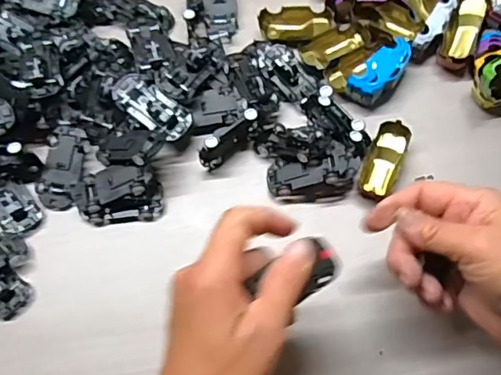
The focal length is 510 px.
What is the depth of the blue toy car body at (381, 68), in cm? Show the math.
Endpoints: (403, 38), (356, 103)
True size ≈ 6.7 cm
Size in the image = sqrt((403 - 356)^2 + (103 - 38)^2) = 80 px
Distance from the camera = focal length * true size / size in the image = 510 * 6.7 / 80 = 42.7 cm
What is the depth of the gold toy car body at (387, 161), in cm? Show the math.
Endpoints: (398, 120), (370, 200)
True size ≈ 6.9 cm
Size in the image = sqrt((398 - 370)^2 + (200 - 120)^2) = 85 px
Distance from the camera = focal length * true size / size in the image = 510 * 6.9 / 85 = 41.4 cm
